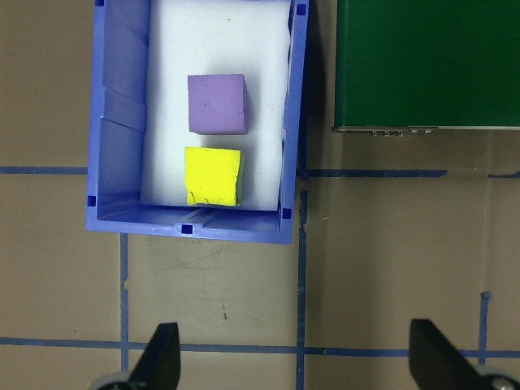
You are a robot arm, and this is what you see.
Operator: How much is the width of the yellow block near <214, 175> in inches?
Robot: 2.4 inches.
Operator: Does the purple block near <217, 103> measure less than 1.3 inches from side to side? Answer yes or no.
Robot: No.
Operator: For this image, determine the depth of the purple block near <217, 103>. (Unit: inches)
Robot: 16.2 inches.
